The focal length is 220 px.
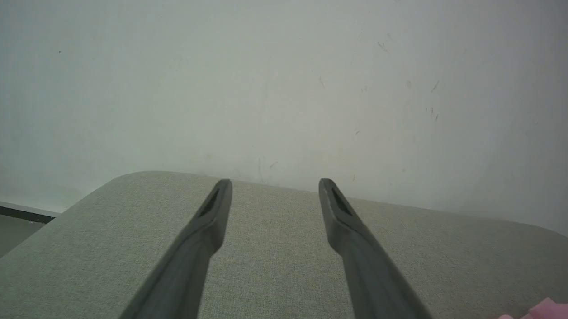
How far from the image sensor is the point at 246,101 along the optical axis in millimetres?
547

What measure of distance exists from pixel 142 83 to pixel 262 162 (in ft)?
1.176

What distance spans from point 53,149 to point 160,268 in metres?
0.864

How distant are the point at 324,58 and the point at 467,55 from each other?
32.2 cm

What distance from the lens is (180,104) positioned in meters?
0.558

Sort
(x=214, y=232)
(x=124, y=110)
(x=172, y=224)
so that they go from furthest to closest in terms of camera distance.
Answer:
(x=124, y=110) → (x=172, y=224) → (x=214, y=232)

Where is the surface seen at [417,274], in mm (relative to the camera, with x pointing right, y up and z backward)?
(180, -156, -300)

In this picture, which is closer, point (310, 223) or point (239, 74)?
point (310, 223)

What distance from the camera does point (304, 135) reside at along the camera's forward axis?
1.895 feet

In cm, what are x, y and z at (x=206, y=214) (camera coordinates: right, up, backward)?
(-2.9, -2.0, -8.3)

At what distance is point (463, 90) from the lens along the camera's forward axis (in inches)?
20.14

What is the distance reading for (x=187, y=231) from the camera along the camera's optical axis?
7.5 centimetres

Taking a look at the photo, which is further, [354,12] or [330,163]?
[330,163]

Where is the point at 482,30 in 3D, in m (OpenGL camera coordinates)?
(0.432, 0.280, -0.458)

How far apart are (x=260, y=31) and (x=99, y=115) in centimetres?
48.2

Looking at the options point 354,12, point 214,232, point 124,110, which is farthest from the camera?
point 124,110

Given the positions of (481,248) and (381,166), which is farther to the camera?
(381,166)

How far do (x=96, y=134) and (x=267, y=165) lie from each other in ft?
1.584

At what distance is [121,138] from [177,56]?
288 millimetres

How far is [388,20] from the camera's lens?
0.461 meters

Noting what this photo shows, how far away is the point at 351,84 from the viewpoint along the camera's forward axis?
51.9 centimetres

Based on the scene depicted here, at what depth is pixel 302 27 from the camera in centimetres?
47.5

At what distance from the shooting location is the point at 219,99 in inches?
21.59
